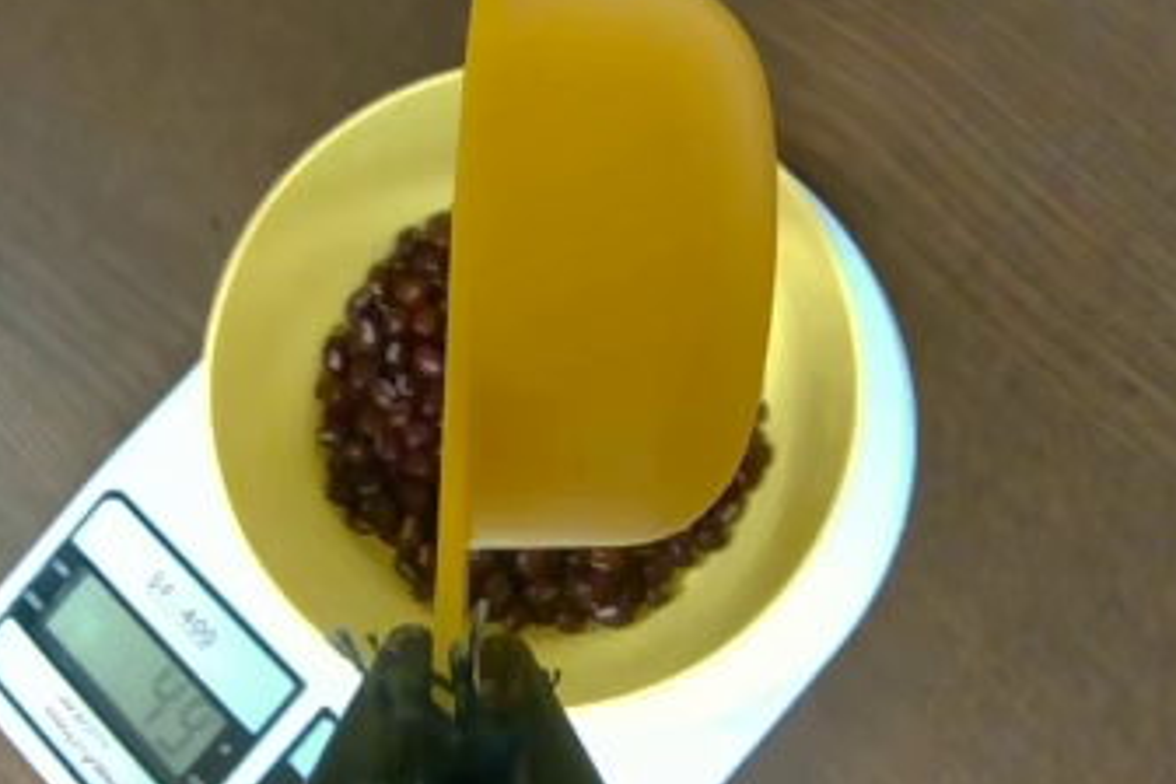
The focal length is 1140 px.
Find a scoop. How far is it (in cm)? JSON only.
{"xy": [614, 138], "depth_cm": 10.8}
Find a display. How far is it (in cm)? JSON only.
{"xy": [166, 708], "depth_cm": 26.2}
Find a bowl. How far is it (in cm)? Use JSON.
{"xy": [365, 183], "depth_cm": 23.6}
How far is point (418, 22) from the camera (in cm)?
32.3
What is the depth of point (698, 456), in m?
0.107
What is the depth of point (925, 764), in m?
0.254
